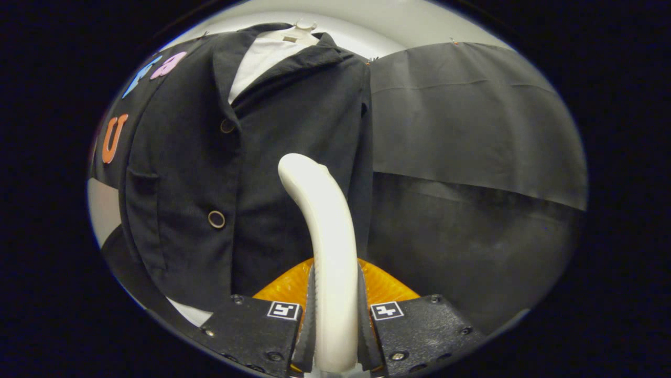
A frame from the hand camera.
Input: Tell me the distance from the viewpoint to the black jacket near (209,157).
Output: 0.156 metres.
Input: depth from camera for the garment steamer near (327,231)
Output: 0.112 metres.
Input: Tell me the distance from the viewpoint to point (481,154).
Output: 0.281 metres.
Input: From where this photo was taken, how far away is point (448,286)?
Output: 0.314 metres.
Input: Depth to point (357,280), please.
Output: 0.099 metres.
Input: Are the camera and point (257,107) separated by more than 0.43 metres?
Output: No.
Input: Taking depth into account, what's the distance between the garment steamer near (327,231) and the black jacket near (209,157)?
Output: 0.175 metres.
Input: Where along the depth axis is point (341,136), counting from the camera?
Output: 0.257 metres.
